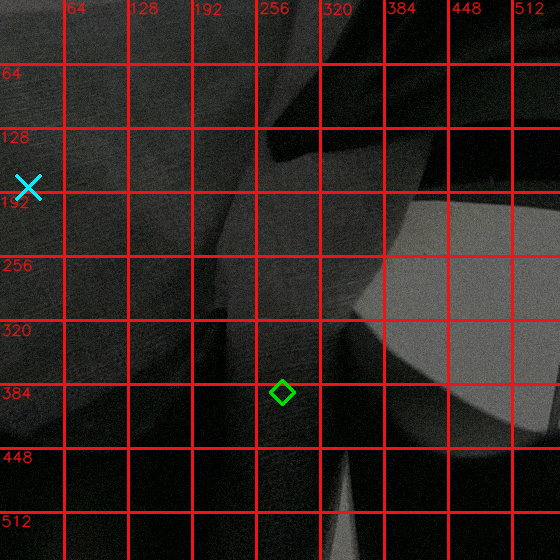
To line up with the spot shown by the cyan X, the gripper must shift left.
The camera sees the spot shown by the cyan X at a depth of 13 centimeters.
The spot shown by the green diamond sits 3 centimeters from the gripper's fingertips.
